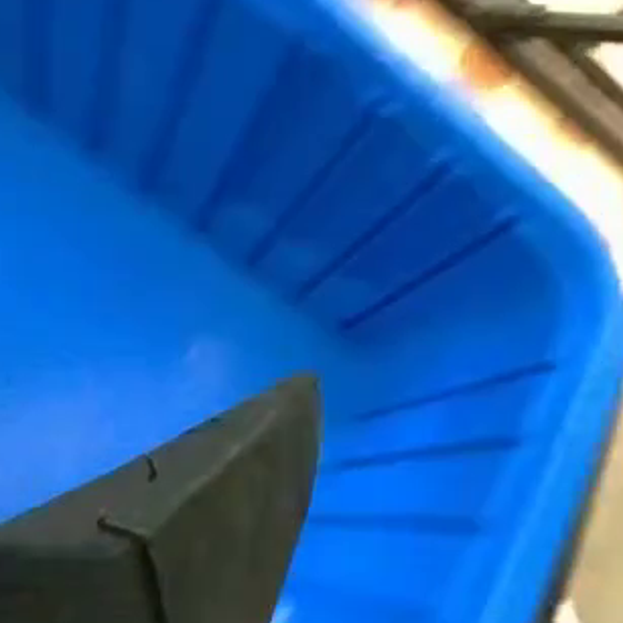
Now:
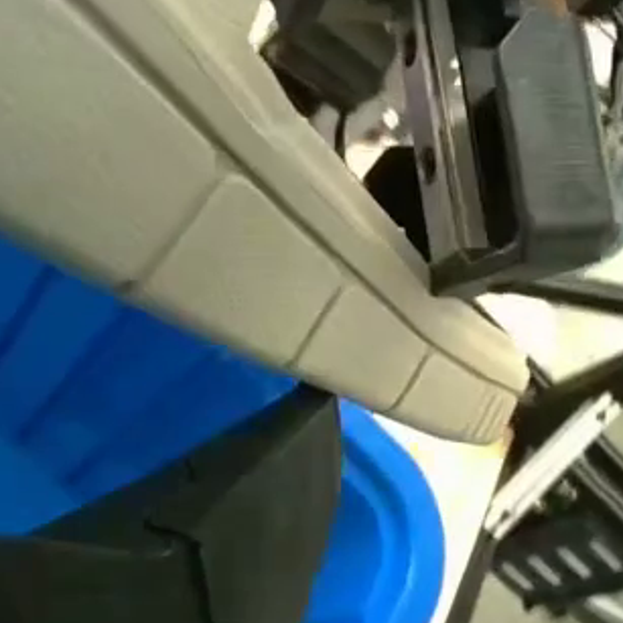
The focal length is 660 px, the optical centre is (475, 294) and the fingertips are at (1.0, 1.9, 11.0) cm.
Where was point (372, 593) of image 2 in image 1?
[560, 343]
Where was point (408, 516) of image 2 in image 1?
[588, 269]
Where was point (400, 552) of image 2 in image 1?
[586, 302]
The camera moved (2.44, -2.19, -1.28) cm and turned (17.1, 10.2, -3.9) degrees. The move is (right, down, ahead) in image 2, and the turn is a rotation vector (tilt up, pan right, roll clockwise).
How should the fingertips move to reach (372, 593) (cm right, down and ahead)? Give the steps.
Match in image 1: (560, 343)
Lens distortion: small
Corrected for the turn = (560, 343) rotated by (-17.1, -10.2, 3.9) degrees = (432, 553)
Shift in x = 432 - 372 = 60 px
Pixels from centre = 432 - 475 = -43 px
Depth = (focal length × move right - pixels from centre × move ahead) / shift = (660 × 2.44 - (-43) × (-1.28)) / 60 = (1610.4 - 55.04) / 60 = 1555.36 / 60 = 25.9 cm
Right of the camera = (x - centre x) × depth / focal length = (372 - 475) × 25.9 / 660 = -4.0 cm
Down from the camera = (y - centre y) × depth / focal length = (593 - 294) × 25.9 / 660 = 11.7 cm
Offset = (right, down, depth) - fingertips = (-4.0, 11.7, 25.9) - (1.0, 1.9, 11.0) = (-5.0, 9.8, 14.9) cm
Between the fingers? no
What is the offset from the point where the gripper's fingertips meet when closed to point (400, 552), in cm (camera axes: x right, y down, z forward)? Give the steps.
Match in image 1: (586, 302)
Lens distortion: small
Corrected for the turn = (586, 302) rotated by (-17.1, -10.2, 3.9) degrees = (462, 509)
Shift in x = 462 - 400 = 62 px
Pixels from centre = 462 - 475 = -13 px
Depth = (focal length × move right - pixels from centre × move ahead) / shift = (660 × 2.44 - (-13) × (-1.28)) / 62 = (1610.4 - 16.64) / 62 = 1593.76 / 62 = 25.7 cm
Right of the camera = (x - centre x) × depth / focal length = (400 - 475) × 25.7 / 660 = -2.9 cm
Down from the camera = (y - centre y) × depth / focal length = (552 - 294) × 25.7 / 660 = 10.0 cm
Offset = (right, down, depth) - fingertips = (-2.9, 10.0, 25.7) - (1.0, 1.9, 11.0) = (-3.9, 8.1, 14.7) cm
Between the fingers? no
